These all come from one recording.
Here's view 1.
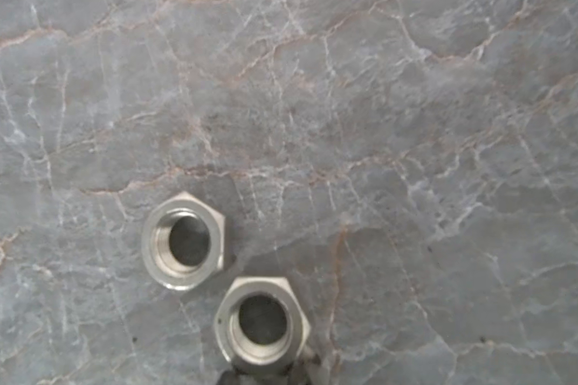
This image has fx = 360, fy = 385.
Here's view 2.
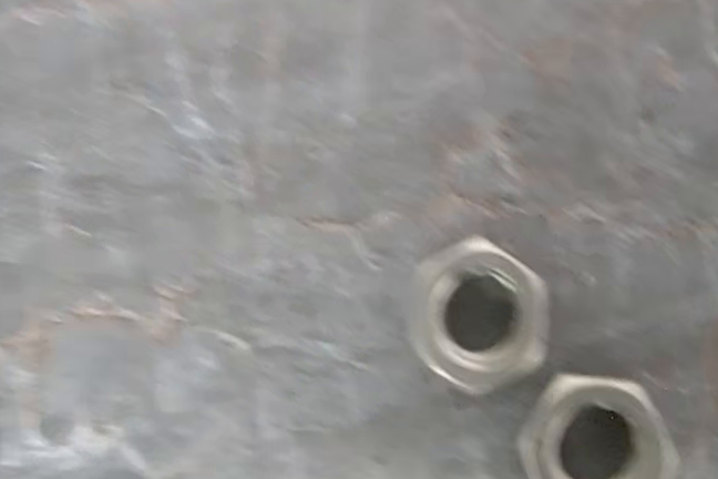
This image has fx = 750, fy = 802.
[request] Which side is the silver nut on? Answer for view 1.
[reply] Left
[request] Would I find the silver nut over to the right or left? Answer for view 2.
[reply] Right
